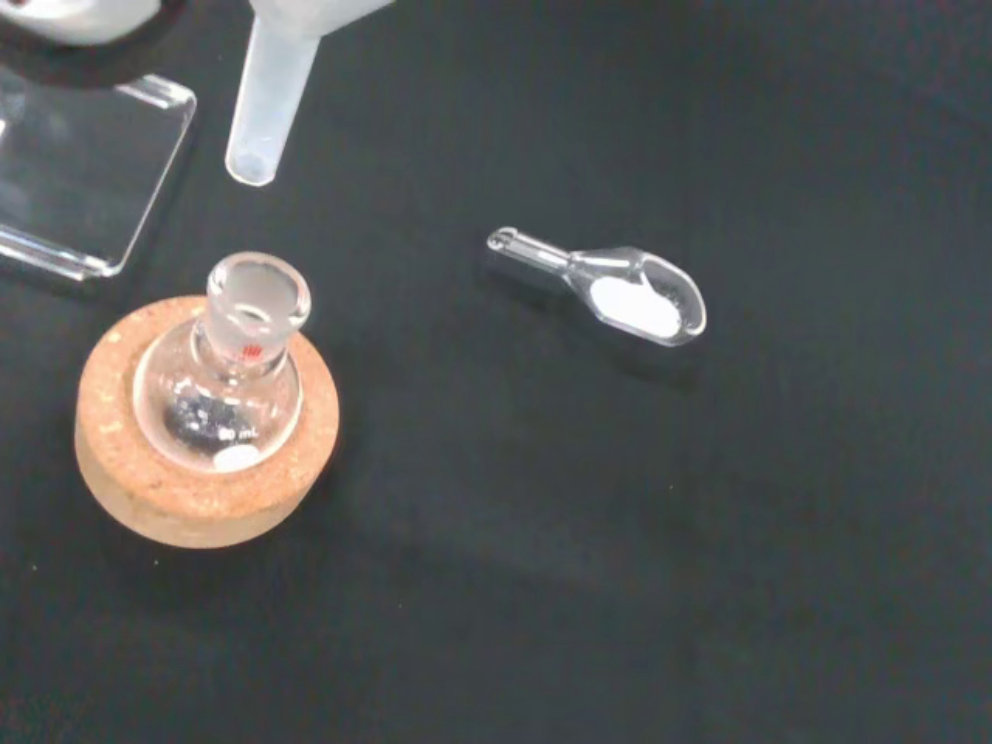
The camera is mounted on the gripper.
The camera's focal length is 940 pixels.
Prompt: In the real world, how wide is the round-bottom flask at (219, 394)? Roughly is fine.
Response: 4 centimeters

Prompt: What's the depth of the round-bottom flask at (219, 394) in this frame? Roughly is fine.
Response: 28 centimeters

